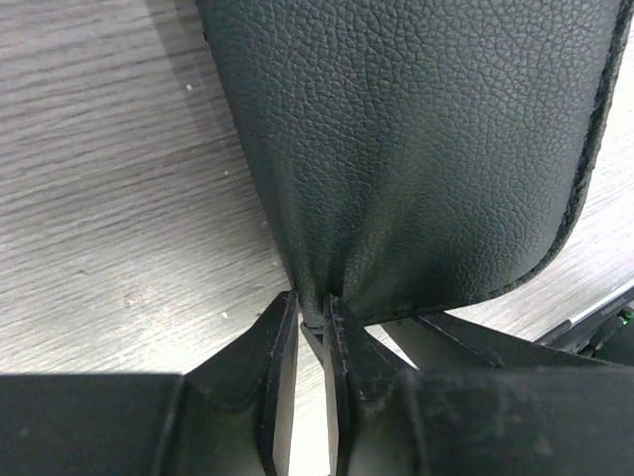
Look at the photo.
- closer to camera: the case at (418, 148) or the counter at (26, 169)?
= counter
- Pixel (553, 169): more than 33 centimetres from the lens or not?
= No.
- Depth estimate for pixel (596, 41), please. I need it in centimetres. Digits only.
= 13.8
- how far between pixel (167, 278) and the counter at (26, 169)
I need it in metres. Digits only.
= 0.049
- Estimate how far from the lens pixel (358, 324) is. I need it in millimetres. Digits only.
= 111
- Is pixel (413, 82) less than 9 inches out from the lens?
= Yes.
